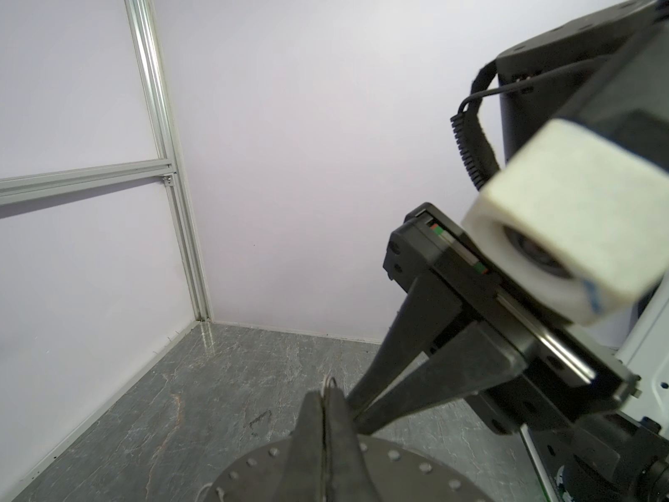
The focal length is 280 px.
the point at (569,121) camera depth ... 5.7 centimeters
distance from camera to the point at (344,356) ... 62.2 centimeters
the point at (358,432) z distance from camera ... 11.4 centimeters
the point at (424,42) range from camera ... 50.4 centimeters
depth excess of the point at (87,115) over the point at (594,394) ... 36.3 centimeters
